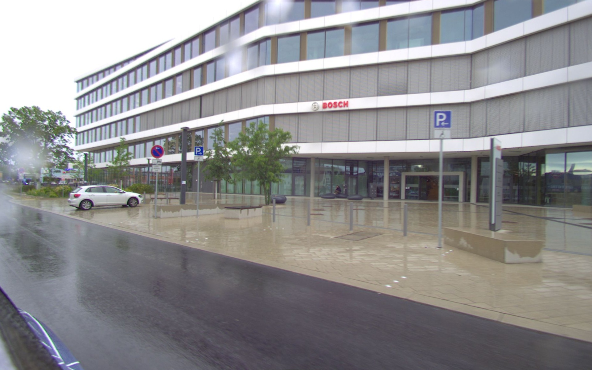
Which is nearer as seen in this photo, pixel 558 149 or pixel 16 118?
pixel 558 149

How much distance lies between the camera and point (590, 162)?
22.0 metres

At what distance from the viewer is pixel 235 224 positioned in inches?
529

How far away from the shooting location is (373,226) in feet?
37.0

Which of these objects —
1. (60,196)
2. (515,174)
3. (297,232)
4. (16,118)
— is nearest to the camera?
(297,232)

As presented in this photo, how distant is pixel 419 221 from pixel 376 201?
19.0 meters

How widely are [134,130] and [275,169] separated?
145 ft

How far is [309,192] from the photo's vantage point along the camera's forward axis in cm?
3505

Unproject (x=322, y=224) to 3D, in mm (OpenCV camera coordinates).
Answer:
(1208, 1523, 11895)

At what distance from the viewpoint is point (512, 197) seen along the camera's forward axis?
29266 millimetres

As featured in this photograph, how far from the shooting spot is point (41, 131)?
1892 inches

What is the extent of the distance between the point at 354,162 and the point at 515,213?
672 inches

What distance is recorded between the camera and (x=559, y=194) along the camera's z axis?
23.2 meters

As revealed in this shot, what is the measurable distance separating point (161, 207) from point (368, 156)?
67.3 feet

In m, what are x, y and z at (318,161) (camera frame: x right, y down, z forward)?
(3.35, -2.73, 38.77)

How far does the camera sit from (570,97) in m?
21.6

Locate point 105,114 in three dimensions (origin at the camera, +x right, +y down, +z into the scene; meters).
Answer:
(-38.75, -14.10, 64.28)

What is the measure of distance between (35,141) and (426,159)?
196 ft

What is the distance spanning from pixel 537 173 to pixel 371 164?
1902 cm

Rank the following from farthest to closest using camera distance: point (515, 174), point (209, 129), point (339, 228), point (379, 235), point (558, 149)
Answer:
point (209, 129) > point (515, 174) > point (558, 149) > point (339, 228) > point (379, 235)

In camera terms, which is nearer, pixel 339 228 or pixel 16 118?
pixel 339 228

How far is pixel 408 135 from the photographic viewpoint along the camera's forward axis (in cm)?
2881
